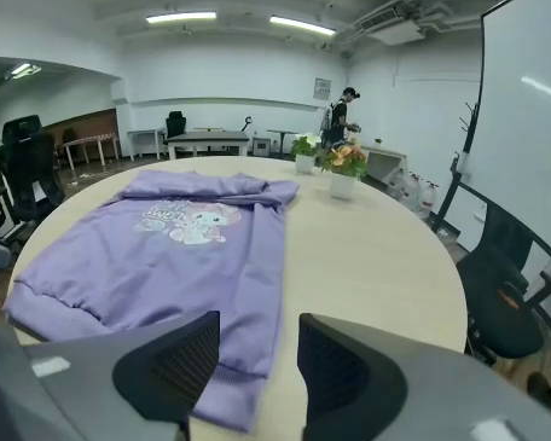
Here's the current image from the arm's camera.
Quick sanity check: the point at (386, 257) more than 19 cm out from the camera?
yes
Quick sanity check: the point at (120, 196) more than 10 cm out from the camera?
yes
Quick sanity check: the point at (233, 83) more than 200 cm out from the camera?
yes
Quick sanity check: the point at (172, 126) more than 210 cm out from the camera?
yes
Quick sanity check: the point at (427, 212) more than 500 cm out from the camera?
no
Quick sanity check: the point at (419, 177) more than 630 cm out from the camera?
no
